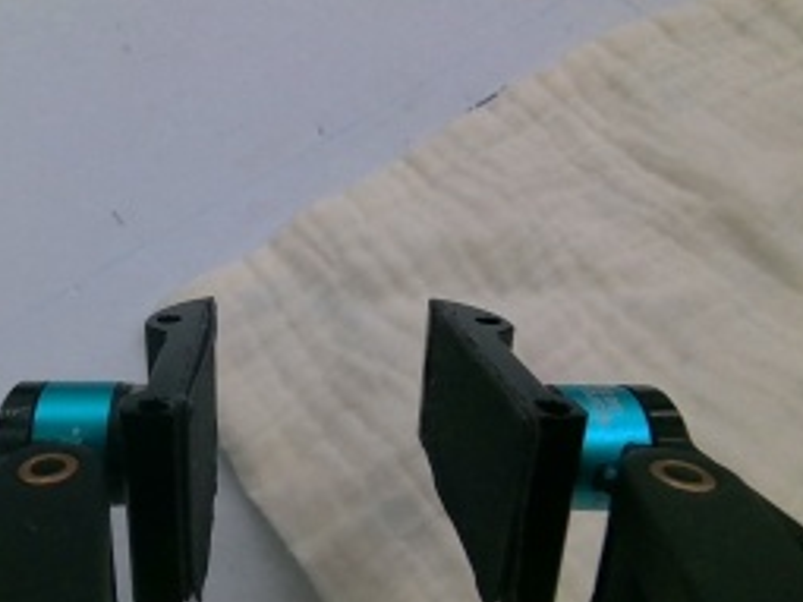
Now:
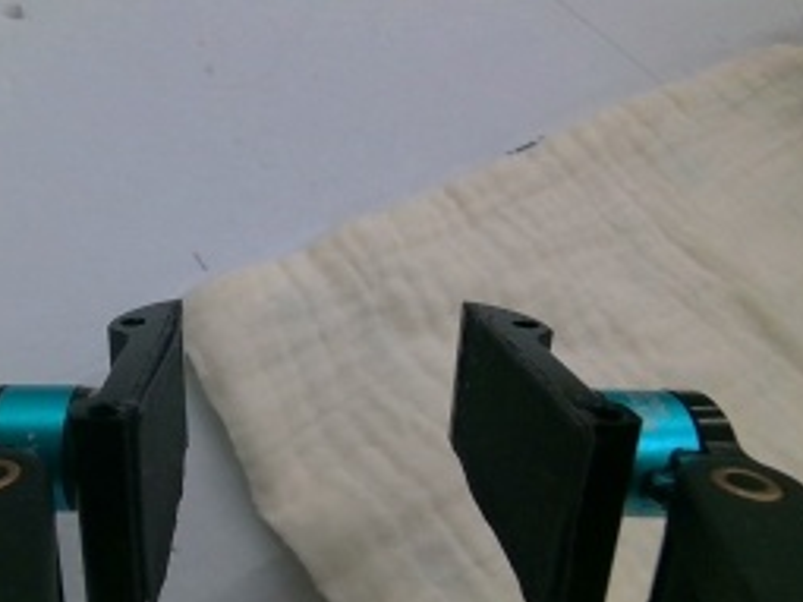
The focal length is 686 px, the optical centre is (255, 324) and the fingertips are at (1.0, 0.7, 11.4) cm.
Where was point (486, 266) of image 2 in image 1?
[447, 221]
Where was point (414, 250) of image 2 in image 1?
[373, 221]
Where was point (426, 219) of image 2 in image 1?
[385, 190]
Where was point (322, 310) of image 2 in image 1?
[288, 299]
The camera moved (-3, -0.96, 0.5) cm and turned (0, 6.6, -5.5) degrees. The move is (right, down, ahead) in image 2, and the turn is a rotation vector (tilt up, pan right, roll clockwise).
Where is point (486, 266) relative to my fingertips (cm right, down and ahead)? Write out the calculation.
Match in image 1: (447, 221)
Lens distortion: small
Without the rotation = (447, 221) rotated by (0, -6.6, 5.5) degrees = (373, 238)
Shift in x = 373 − 486 = -113 px
Pixels from centre = 373 − 255 = 118 px
Depth = (focal length × move right − pixels from centre × move ahead) / shift = (686 × (-3) − 118 × 0.5) / (-113) = (-2058 − 59) / (-113) = -2117 / (-113) = 18.7 cm
Right of the camera = (x − centre x) × depth / focal length = (486 − 255) × 18.7 / 686 = 6.3 cm
Down from the camera = (y − centre y) × depth / focal length = (266 − 324) × 18.7 / 686 = -1.6 cm
From the fingertips = (right, down, depth) − fingertips = (6.3, -1.6, 18.7) − (1.0, 0.7, 11.4) = (5.3, -2.3, 7.3) cm
Would the fingertips close on that exact spot? no
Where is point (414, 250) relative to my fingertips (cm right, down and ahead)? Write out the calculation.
Match in image 1: (373, 221)
Lens distortion: small
Without the rotation = (373, 221) rotated by (0, -6.6, 5.5) degrees = (302, 230)
Shift in x = 302 − 414 = -112 px
Pixels from centre = 302 − 255 = 47 px
Depth = (focal length × move right − pixels from centre × move ahead) / shift = (686 × (-3) − 47 × 0.5) / (-112) = (-2058 − 23.5) / (-112) = -2081.5 / (-112) = 18.6 cm
Right of the camera = (x − centre x) × depth / focal length = (414 − 255) × 18.6 / 686 = 4.3 cm
Down from the camera = (y − centre y) × depth / focal length = (250 − 324) × 18.6 / 686 = -2.0 cm
From the fingertips = (right, down, depth) − fingertips = (4.3, -2.0, 18.6) − (1.0, 0.7, 11.4) = (3.3, -2.7, 7.2) cm
Would the fingertips close on that exact spot? no
